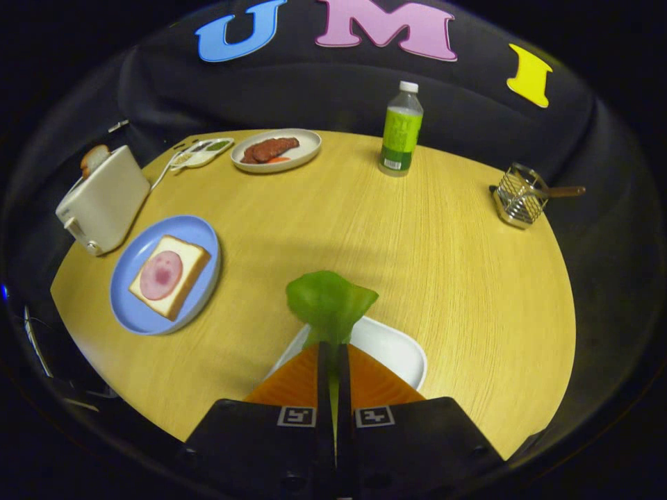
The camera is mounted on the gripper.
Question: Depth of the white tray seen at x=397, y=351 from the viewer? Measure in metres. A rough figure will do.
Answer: The camera is 0.19m from the white tray seen at x=397, y=351.

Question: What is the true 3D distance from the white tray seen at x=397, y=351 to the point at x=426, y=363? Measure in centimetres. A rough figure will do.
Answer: Around 3cm.

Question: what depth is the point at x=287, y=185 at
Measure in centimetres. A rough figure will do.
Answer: 39cm, roughly.

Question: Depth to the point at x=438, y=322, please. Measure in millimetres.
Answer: Approximately 220mm.

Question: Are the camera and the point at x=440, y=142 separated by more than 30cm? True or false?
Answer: true

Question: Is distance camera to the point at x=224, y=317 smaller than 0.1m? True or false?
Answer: false

